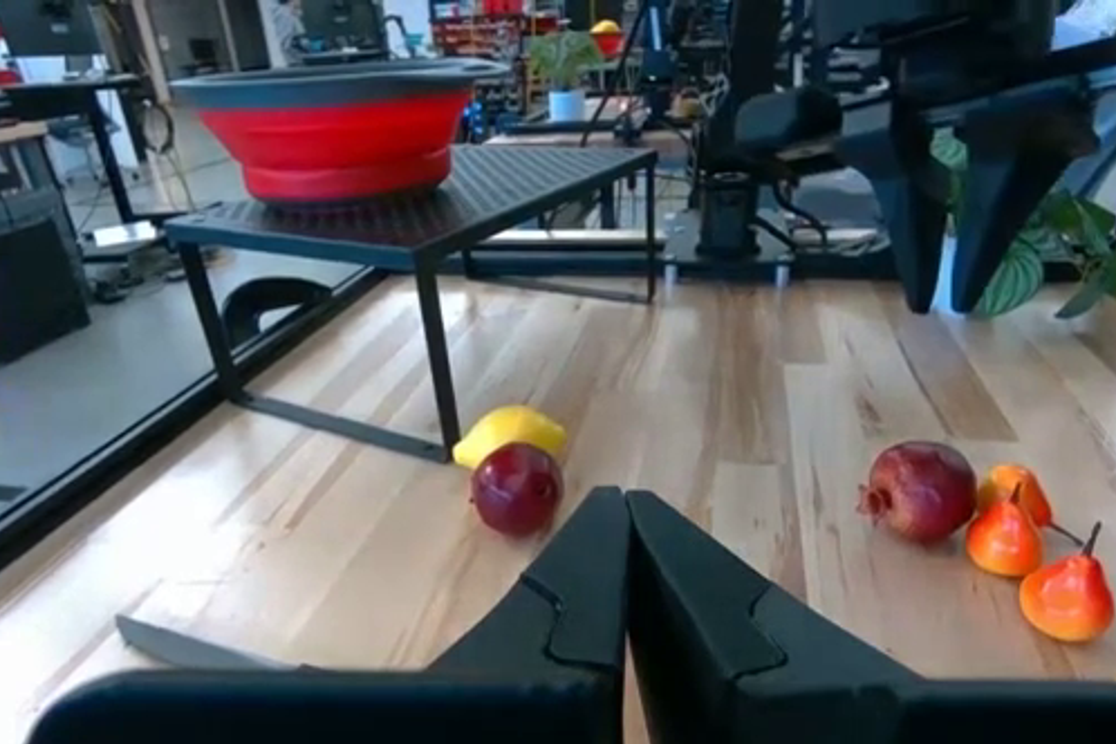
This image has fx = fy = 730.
Operator: Measure the width of the red apple seen at column 516, row 482 from the image. Give it in cm. Reply in plain English.
Robot: The red apple seen at column 516, row 482: about 4.7 cm.
Operator: How far back from the lens is the red apple seen at column 516, row 482? Give it in cm. Reply in plain English.
Robot: It's about 36.8 cm away.
